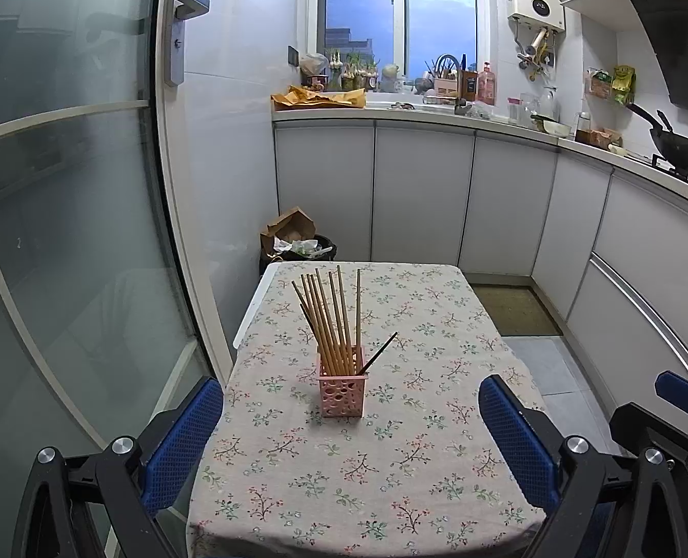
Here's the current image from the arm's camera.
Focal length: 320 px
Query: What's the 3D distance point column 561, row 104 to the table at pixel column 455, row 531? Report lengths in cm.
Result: 197.1cm
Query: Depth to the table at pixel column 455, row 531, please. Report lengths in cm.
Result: 30.2cm
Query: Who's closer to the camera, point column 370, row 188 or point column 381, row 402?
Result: Point column 381, row 402
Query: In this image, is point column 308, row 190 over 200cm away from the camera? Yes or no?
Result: No
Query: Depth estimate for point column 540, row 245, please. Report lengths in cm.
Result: 128.1cm
